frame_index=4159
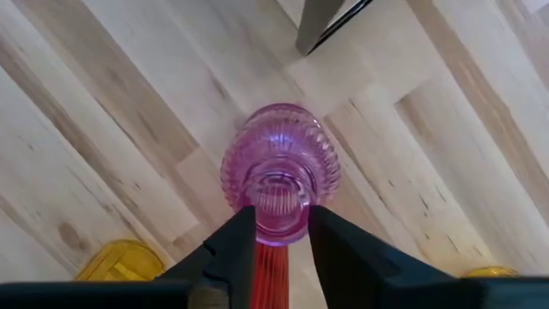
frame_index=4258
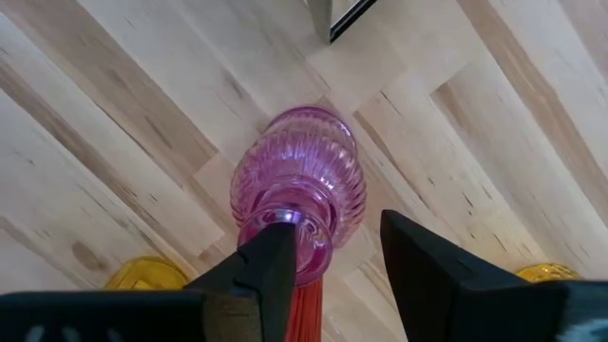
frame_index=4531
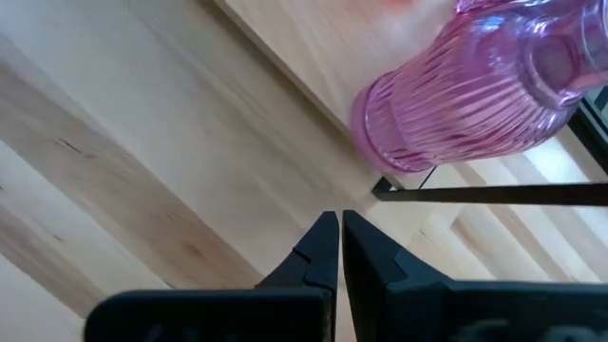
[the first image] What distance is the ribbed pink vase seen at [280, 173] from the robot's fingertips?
About 22 mm.

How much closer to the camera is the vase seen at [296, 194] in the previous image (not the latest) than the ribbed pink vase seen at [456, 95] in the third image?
20 mm.

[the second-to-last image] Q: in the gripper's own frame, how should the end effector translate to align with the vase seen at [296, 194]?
16 mm to the left; 8 mm up.

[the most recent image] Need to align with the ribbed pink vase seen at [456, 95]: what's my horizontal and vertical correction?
52 mm to the right; 40 mm up.

